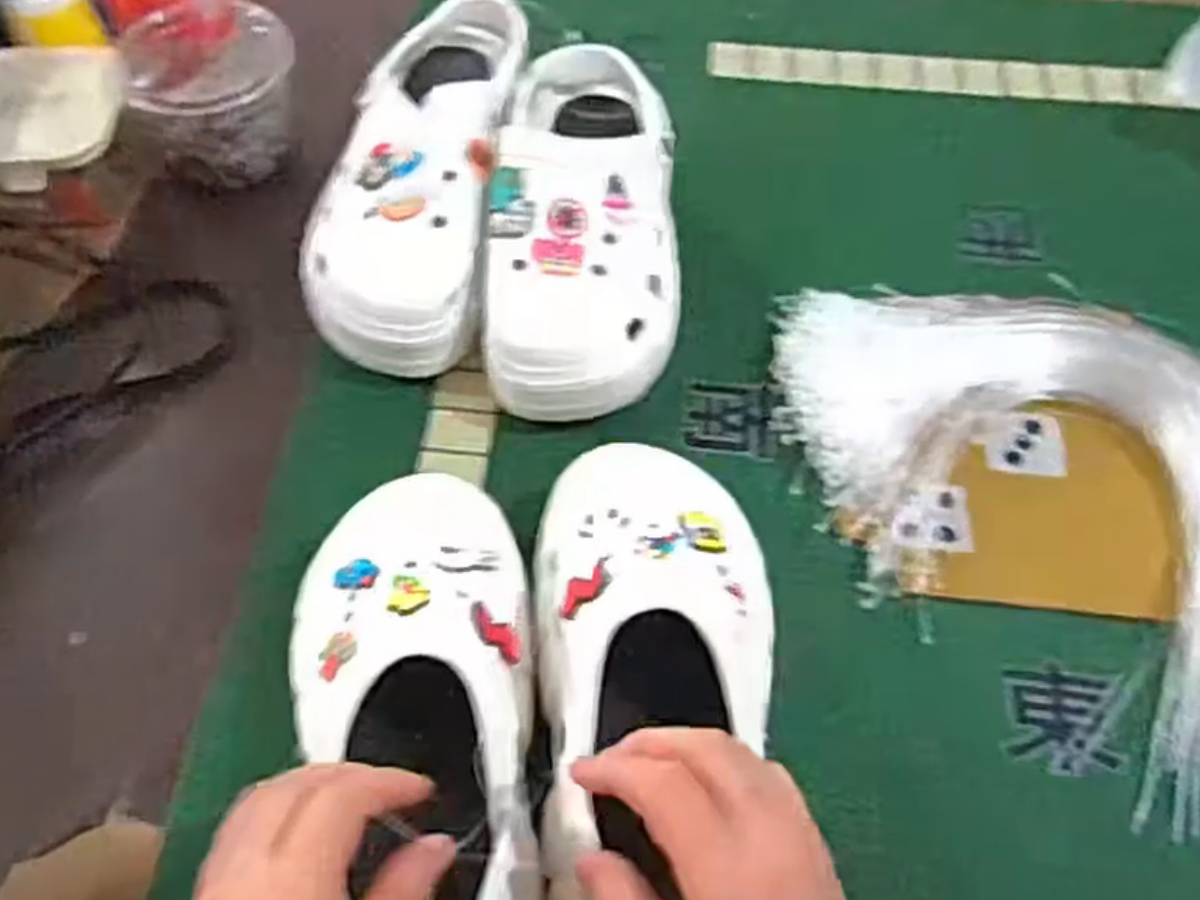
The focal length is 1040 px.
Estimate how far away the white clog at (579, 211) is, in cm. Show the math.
Opposite edges: (577, 43), (574, 423)
Physical size ~ 23.1 cm
Size in pixels = sqrt((577 - 574)**2 + (423 - 43)**2) = 380 px
Distance from the camera = focal length * physical size / size in pixels = 1040 * 23.1 / 380 = 63.2 cm
